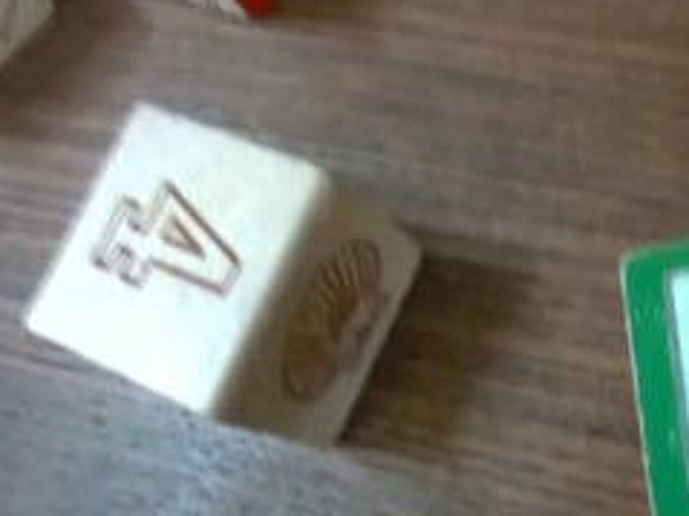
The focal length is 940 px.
1. The spot at 442,379 or the spot at 295,99, farther from camera?
The spot at 295,99
2. The spot at 292,30 or the spot at 609,36, farther from camera?
The spot at 292,30
3. The spot at 36,416 or the spot at 687,514, farther from camera?
The spot at 36,416
4. Is the separation between the spot at 324,269 and the camera under 260 mm?
Yes
